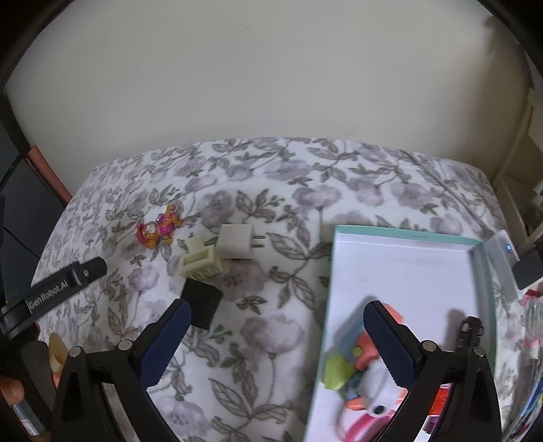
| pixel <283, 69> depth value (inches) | 11.3 |
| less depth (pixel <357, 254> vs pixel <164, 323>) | pixel <164, 323> |
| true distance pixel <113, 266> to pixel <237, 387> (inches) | 11.6 |
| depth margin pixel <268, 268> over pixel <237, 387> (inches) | 2.7 |
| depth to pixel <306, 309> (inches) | 8.6 |
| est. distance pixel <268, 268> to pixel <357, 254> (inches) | 4.3 |
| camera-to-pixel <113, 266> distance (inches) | 11.5 |
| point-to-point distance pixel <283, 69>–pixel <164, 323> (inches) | 16.1 |
